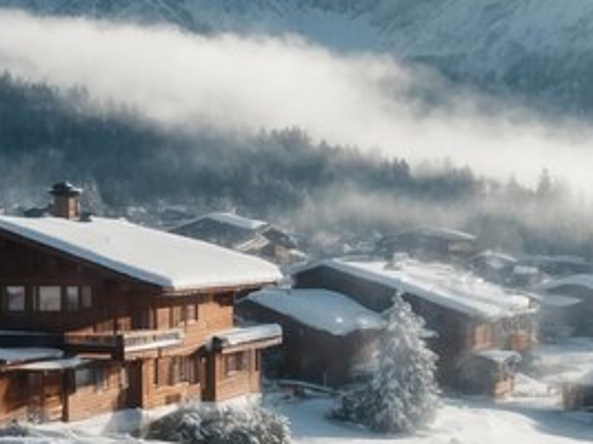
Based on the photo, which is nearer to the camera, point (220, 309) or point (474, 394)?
point (220, 309)

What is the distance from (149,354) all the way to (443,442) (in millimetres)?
15626

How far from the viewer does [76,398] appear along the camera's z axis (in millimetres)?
36786

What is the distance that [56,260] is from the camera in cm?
3796

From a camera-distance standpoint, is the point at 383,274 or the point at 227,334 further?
the point at 383,274

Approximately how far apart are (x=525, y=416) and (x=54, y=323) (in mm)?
33129

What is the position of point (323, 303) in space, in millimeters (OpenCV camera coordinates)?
(1790, 5245, 66838)

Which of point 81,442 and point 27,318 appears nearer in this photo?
point 81,442

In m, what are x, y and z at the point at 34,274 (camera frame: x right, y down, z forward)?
(-9.52, 1.86, 38.08)

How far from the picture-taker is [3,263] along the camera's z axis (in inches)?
1505

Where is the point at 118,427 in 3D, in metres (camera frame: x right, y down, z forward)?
(-6.28, 7.28, 37.44)

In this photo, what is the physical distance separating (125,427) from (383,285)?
34.5 m

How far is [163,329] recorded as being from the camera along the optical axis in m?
40.7

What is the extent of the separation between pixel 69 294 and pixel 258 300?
29214 mm

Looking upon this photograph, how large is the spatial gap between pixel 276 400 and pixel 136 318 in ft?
53.2

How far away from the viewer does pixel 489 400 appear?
2580 inches

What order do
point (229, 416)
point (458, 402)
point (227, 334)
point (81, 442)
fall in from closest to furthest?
point (81, 442) < point (229, 416) < point (227, 334) < point (458, 402)

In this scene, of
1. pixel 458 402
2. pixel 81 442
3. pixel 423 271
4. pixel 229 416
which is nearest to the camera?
pixel 81 442

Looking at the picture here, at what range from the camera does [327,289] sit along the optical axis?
238ft

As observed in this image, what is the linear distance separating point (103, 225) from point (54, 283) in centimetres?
780

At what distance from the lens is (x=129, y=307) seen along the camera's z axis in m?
38.6

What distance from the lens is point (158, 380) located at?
4078cm

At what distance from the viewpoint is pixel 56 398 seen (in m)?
36.3
